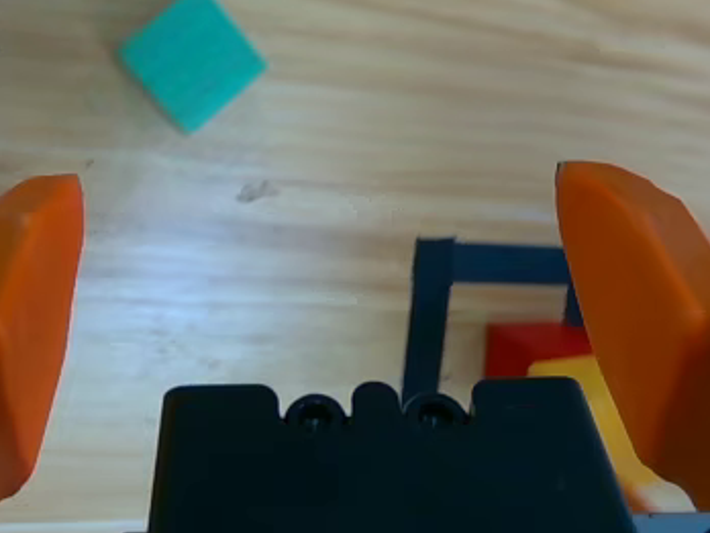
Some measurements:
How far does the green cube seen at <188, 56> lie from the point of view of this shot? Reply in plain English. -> The green cube seen at <188, 56> has a depth from the camera of 0.293m.
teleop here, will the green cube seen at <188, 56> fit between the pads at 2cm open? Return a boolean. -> False
